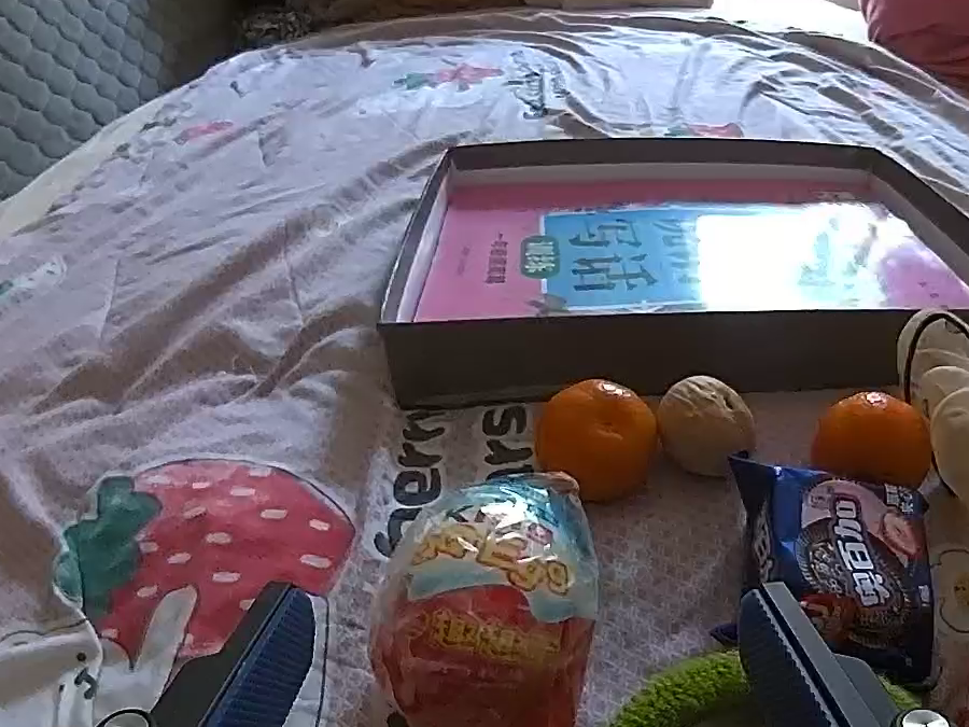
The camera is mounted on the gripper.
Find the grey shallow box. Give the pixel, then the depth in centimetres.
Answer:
x=652, y=366, 24.6 cm
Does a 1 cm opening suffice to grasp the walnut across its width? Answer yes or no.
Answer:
No
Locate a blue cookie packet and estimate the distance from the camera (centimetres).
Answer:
x=848, y=559, 16.1 cm
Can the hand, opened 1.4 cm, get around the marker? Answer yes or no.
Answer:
I don't see the marker anywhere in the frame.
